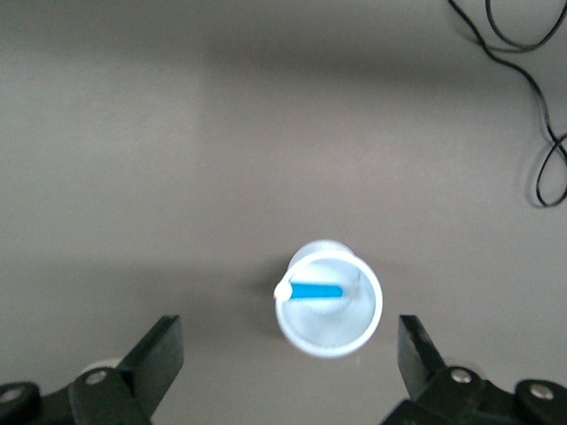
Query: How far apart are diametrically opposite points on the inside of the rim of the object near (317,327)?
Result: About 8 centimetres
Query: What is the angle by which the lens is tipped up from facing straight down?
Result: About 4 deg
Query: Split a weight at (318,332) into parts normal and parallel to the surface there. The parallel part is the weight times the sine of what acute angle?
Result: About 89 deg
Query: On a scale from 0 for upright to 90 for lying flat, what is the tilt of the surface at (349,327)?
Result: About 1 deg
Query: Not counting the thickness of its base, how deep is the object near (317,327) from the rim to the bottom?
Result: About 9 centimetres
